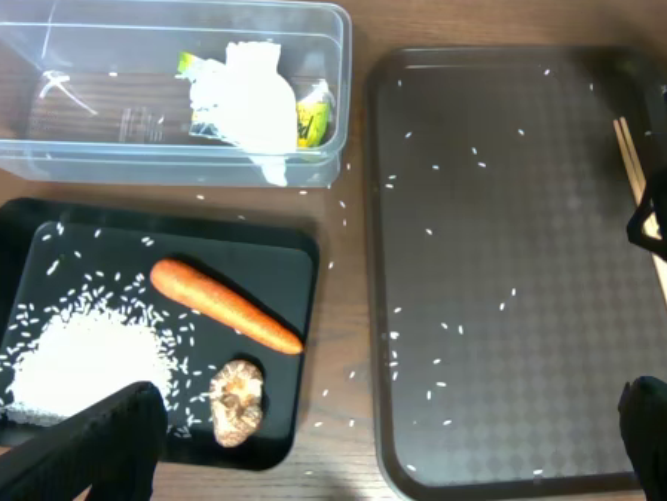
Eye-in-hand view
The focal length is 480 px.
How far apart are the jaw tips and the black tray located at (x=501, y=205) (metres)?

0.371 m

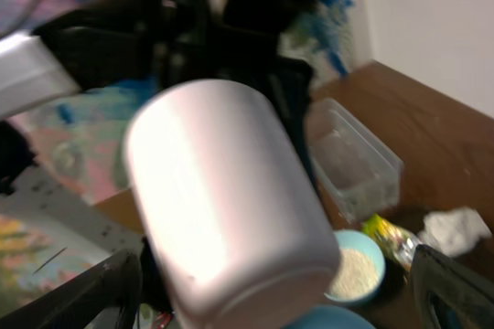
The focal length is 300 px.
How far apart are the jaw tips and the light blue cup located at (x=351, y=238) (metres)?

0.436 m

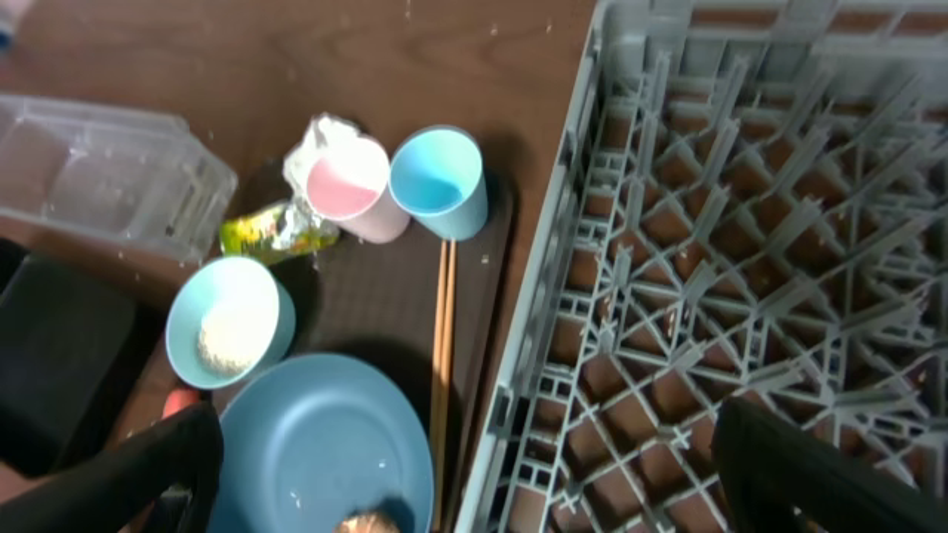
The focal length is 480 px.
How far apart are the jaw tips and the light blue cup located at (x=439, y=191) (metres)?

0.356 m

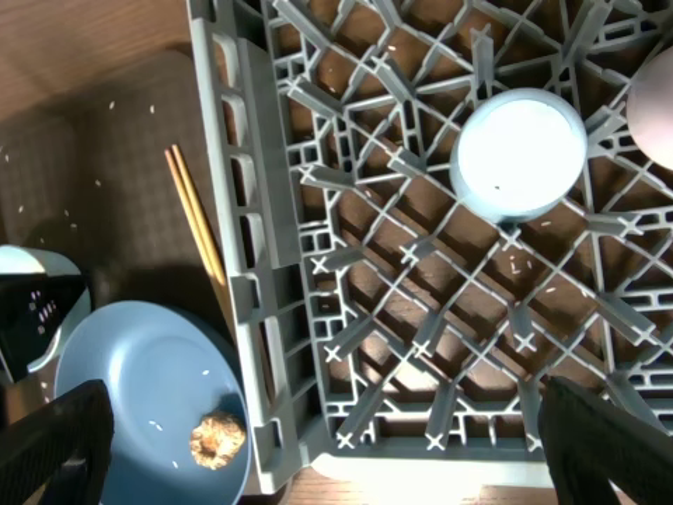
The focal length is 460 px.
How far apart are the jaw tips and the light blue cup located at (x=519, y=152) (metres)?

0.166 m

